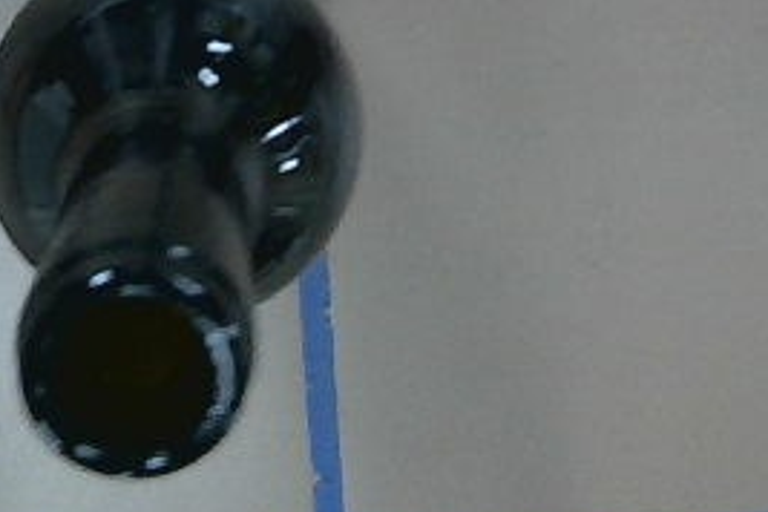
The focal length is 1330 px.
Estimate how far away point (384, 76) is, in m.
0.400
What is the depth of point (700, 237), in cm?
41.1
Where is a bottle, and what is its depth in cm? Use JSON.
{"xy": [168, 104], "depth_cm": 21.9}
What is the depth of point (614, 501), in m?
0.436
